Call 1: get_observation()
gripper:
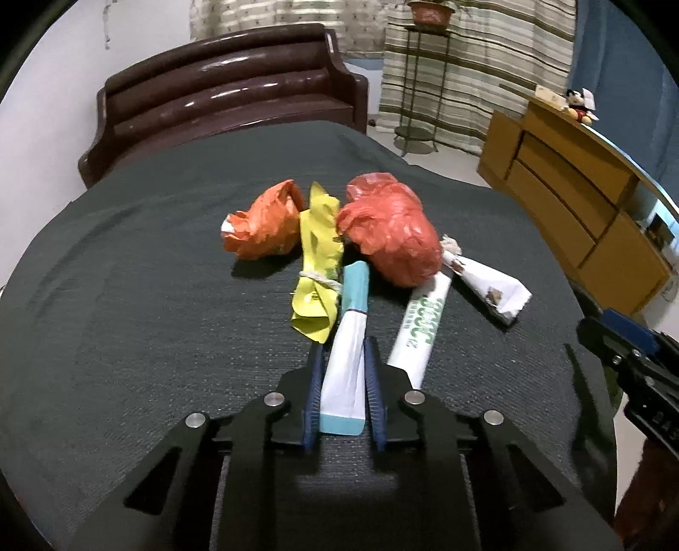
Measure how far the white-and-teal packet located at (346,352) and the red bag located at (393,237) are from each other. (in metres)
0.059 m.
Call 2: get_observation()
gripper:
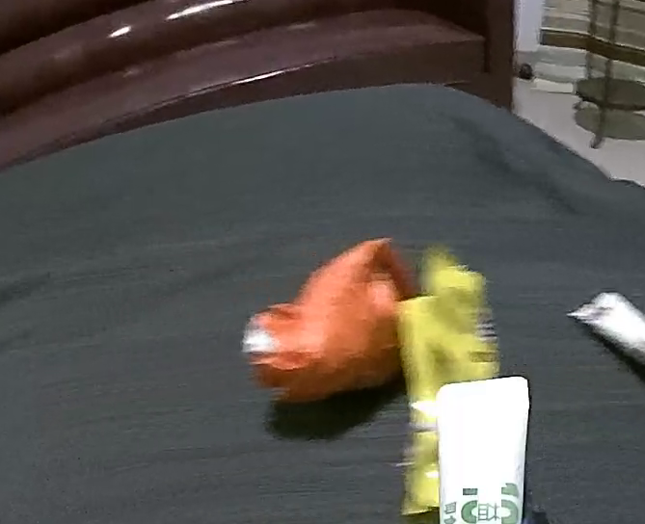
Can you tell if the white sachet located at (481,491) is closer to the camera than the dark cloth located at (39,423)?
Yes.
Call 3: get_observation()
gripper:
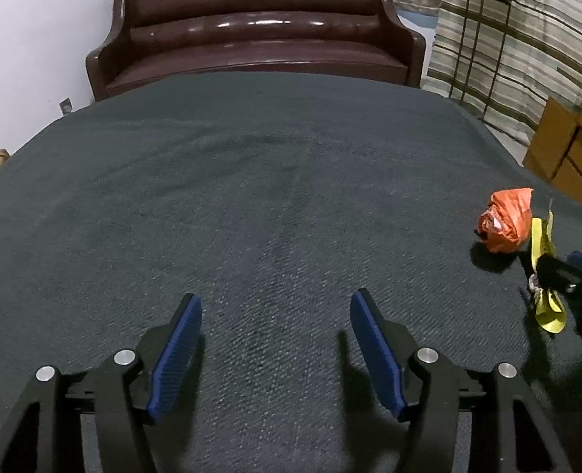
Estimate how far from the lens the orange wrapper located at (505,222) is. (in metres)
0.155 m.
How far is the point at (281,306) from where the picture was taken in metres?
0.148 m.
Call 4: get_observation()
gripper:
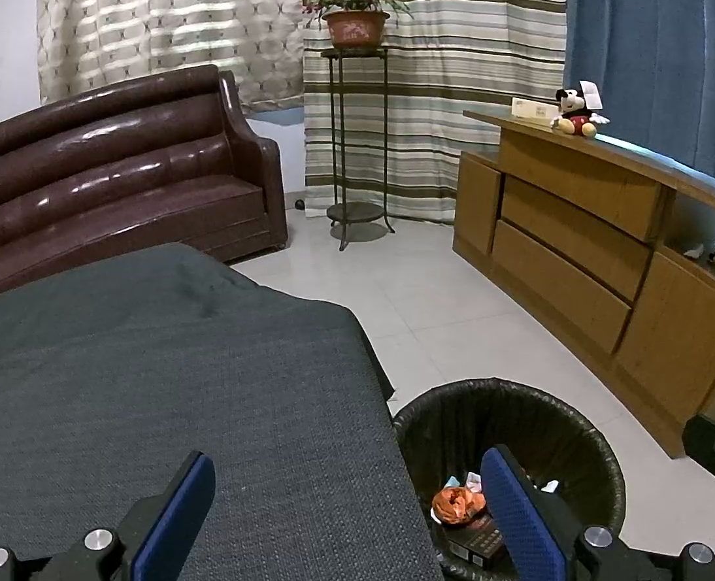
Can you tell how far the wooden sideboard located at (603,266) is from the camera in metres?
1.009 m.
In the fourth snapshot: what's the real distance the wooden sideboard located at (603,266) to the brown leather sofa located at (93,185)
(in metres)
2.150 m.
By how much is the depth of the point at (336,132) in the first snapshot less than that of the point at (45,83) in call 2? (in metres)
1.380 m.
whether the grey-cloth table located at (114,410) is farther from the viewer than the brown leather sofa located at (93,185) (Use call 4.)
No.
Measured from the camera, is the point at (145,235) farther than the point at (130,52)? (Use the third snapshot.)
No.
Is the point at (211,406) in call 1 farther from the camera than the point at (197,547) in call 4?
No.
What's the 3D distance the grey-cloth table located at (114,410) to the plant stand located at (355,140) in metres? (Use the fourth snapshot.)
1.984 m.
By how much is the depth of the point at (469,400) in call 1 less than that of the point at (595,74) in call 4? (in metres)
1.150 m.
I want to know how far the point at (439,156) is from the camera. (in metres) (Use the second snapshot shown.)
0.378 m.
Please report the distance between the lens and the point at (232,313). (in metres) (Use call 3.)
0.144 m.
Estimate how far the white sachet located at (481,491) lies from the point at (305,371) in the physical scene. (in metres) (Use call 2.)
0.074 m.
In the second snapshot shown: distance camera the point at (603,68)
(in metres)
1.782 m.
